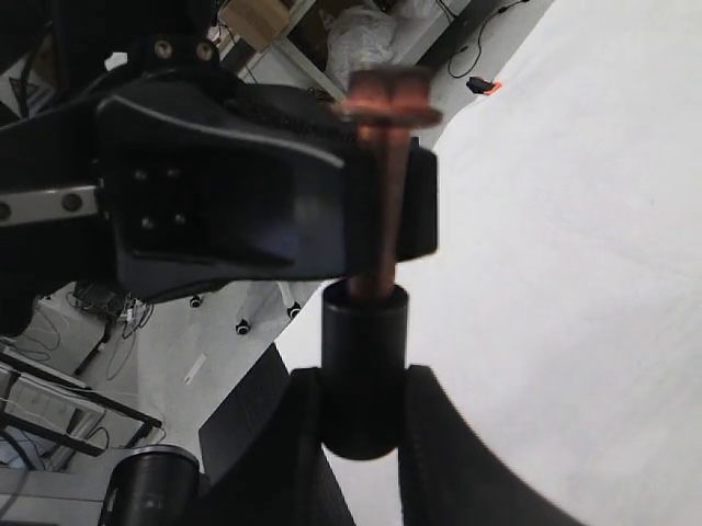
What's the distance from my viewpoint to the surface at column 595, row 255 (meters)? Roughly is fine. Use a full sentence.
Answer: The camera sees the surface at column 595, row 255 at a depth of 0.43 metres.
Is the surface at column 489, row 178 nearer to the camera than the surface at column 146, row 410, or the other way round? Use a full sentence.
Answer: Weighing the surface at column 146, row 410 against the surface at column 489, row 178 for camera distance, the nearer is the surface at column 489, row 178.
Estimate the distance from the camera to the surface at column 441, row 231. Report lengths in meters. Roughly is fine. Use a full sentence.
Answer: Relative to the camera, the surface at column 441, row 231 sits at a depth of 0.59 metres.
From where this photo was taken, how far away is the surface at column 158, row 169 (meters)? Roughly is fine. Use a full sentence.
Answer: The surface at column 158, row 169 appears at a camera distance of 0.11 metres.
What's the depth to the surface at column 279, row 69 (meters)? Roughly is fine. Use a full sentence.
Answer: The surface at column 279, row 69 sits 2.76 metres from the camera.
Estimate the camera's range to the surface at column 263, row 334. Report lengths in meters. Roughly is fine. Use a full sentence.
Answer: The surface at column 263, row 334 is at a depth of 2.43 metres.
